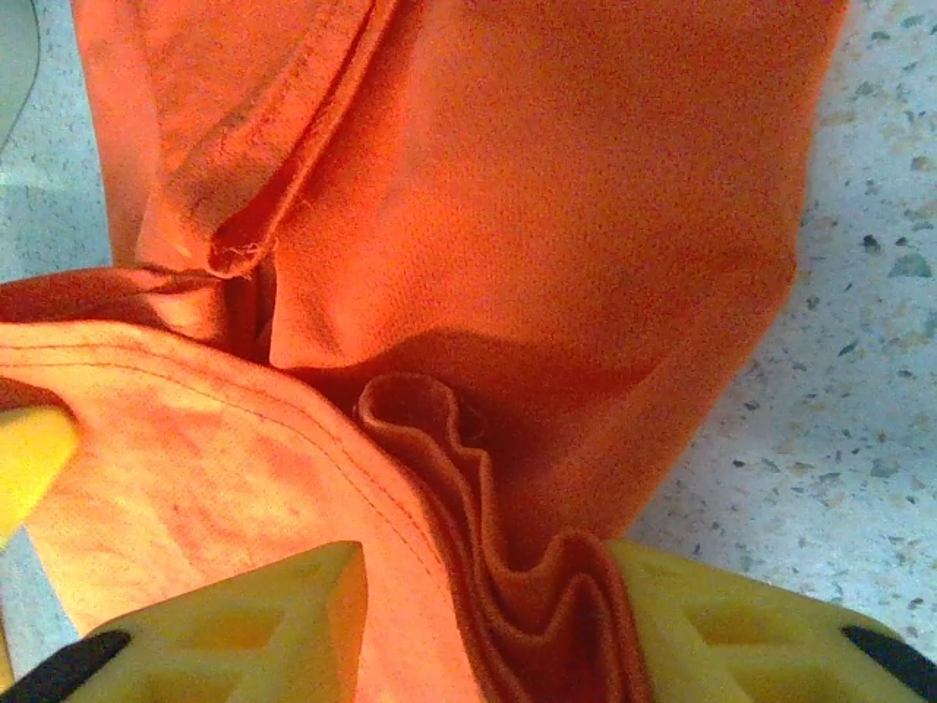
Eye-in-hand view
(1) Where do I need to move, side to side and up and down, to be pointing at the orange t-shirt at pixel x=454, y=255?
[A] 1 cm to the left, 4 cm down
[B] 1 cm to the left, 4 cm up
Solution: [B] 1 cm to the left, 4 cm up
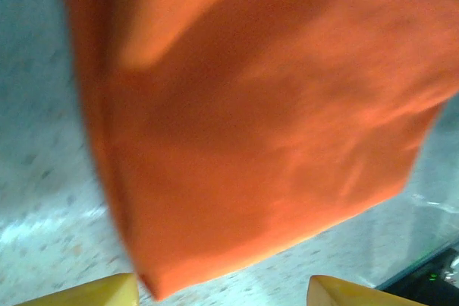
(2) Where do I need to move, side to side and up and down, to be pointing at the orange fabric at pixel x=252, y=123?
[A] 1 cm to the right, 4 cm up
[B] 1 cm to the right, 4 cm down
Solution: [A] 1 cm to the right, 4 cm up
